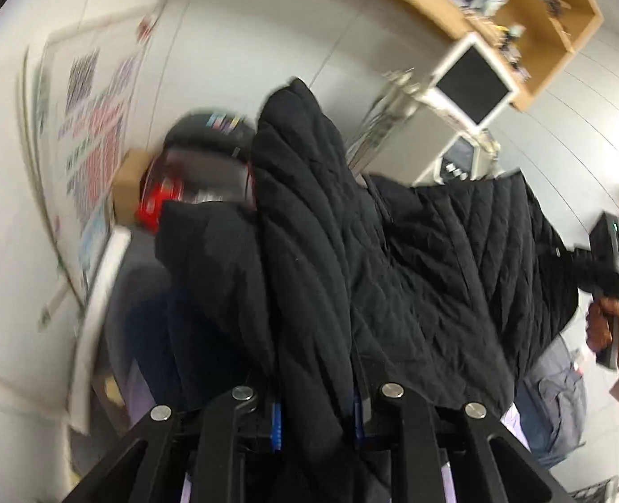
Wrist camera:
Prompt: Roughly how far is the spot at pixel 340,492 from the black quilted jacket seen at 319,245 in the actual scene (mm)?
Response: 86 millimetres

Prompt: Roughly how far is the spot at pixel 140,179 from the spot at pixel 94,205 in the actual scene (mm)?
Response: 219 millimetres

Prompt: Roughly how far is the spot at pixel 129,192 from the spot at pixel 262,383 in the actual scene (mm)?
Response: 1098 millimetres

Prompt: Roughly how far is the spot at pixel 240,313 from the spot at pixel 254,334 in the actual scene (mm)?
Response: 9 millimetres

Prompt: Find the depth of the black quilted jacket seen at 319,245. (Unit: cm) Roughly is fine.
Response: 9 centimetres

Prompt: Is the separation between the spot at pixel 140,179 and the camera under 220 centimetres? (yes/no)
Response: yes

